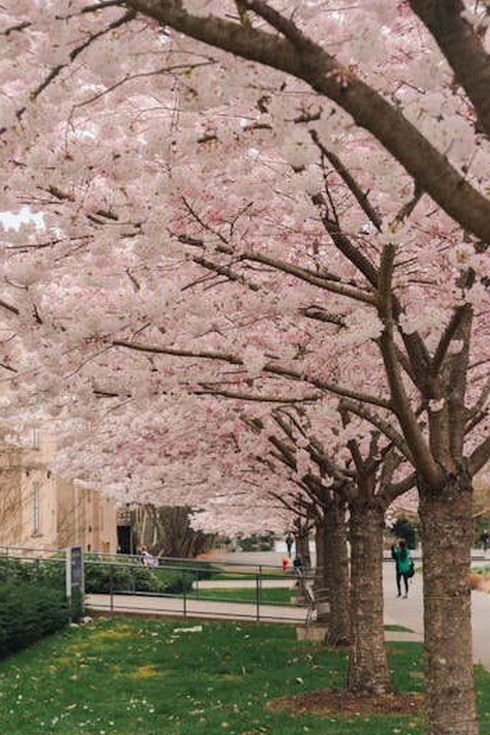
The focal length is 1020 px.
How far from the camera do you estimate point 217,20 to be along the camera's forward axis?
3690mm

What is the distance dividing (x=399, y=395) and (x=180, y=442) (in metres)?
10.1

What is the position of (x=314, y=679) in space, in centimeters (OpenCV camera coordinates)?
(97, 433, 1397)

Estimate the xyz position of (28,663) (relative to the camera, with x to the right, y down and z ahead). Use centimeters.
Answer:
(-326, 447, 1510)

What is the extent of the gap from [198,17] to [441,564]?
16.1ft

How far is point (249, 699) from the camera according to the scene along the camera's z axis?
41.7ft

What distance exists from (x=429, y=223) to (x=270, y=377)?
2668 millimetres

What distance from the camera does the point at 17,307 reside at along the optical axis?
304 inches

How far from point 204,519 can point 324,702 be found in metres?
27.6

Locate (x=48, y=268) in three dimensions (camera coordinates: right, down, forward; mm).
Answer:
(-1421, -715, 7306)

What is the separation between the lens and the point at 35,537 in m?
35.4

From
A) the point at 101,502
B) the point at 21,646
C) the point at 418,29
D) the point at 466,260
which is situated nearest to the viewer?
the point at 466,260

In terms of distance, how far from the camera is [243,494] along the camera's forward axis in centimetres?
2445

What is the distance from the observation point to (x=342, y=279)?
339 inches

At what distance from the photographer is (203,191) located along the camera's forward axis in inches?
301

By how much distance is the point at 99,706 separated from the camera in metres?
12.2

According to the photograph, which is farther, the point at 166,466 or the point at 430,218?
the point at 166,466

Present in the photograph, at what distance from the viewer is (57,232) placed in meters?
7.92

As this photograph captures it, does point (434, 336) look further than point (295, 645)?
No

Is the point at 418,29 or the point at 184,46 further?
the point at 418,29

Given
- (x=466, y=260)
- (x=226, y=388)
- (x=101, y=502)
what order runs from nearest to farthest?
(x=466, y=260) < (x=226, y=388) < (x=101, y=502)

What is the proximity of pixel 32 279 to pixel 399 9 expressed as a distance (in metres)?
3.02

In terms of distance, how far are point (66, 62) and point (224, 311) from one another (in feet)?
17.4
